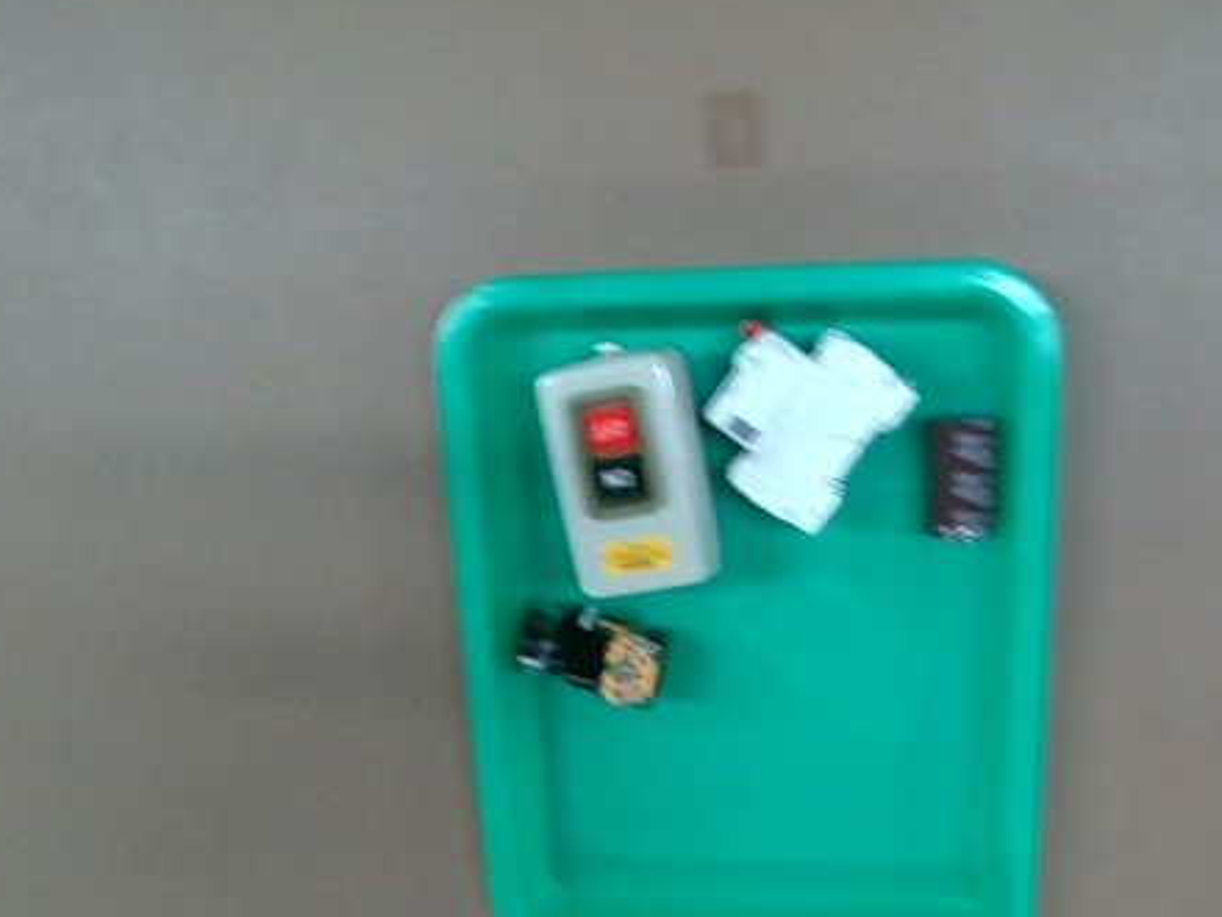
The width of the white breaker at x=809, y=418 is 0.064m.
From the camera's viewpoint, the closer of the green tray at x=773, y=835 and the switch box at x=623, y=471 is the switch box.
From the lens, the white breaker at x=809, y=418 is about 0.443m away.
